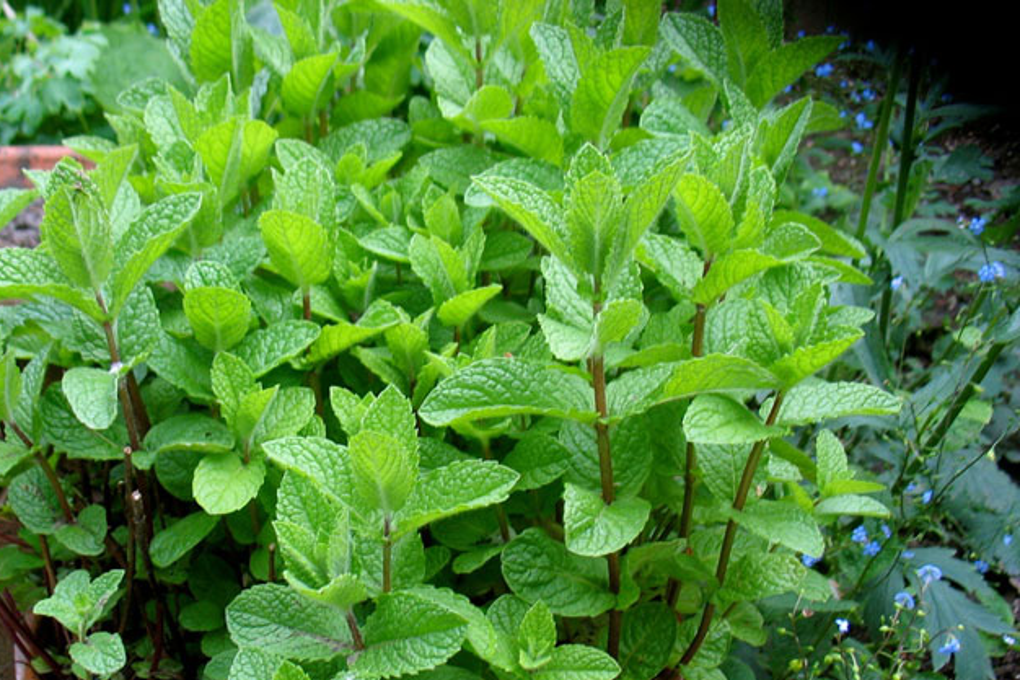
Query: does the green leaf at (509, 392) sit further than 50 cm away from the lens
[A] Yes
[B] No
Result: [A]
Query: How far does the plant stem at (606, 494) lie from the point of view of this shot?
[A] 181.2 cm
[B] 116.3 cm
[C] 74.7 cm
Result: [C]
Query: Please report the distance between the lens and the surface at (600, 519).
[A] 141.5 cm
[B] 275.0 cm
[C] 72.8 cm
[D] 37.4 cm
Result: [C]
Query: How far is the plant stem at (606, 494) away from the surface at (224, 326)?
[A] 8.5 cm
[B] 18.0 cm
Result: [B]
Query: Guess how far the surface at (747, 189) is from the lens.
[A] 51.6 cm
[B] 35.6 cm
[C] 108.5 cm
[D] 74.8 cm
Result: [D]
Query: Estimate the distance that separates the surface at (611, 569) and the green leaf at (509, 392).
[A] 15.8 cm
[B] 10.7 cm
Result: [B]
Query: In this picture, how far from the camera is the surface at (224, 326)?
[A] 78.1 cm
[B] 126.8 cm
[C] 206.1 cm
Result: [A]
